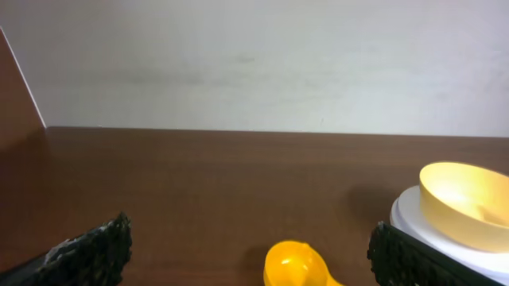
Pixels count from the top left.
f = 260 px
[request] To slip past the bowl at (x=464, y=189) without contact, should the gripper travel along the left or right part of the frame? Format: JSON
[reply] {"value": "left"}
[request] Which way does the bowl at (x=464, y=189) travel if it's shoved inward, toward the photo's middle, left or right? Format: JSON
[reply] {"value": "left"}
